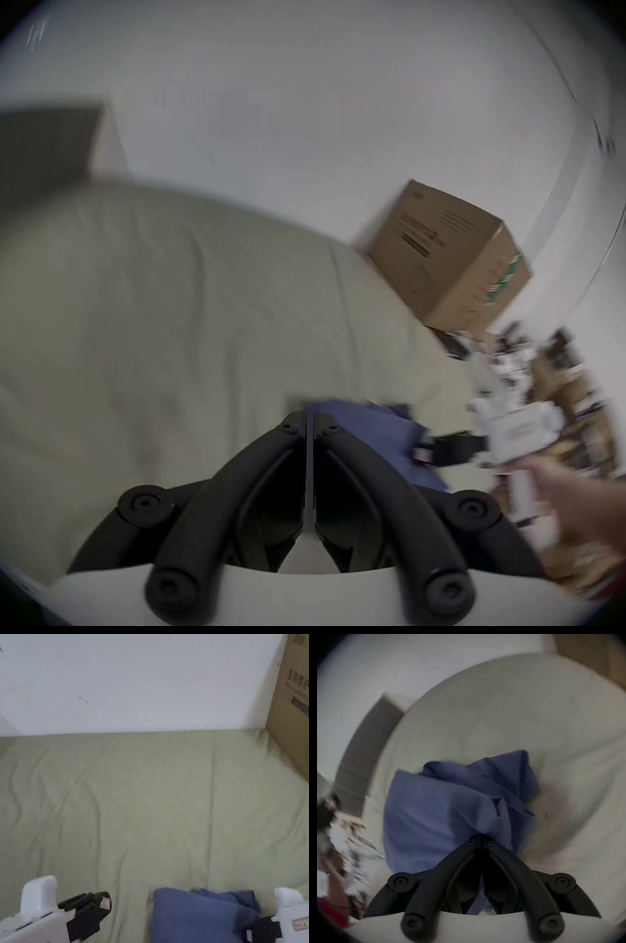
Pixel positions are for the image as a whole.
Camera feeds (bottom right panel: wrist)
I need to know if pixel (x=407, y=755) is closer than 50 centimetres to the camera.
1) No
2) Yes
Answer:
2
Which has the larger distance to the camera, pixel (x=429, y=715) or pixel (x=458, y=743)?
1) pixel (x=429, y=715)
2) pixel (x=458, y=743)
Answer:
1
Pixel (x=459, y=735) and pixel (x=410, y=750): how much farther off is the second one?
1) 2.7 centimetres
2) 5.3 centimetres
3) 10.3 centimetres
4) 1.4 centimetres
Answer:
3
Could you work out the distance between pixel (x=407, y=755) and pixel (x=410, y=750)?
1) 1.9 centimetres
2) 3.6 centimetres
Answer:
1
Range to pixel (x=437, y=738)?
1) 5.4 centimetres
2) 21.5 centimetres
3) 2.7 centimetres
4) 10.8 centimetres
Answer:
2
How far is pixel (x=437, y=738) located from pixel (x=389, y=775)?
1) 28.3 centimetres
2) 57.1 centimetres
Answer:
1
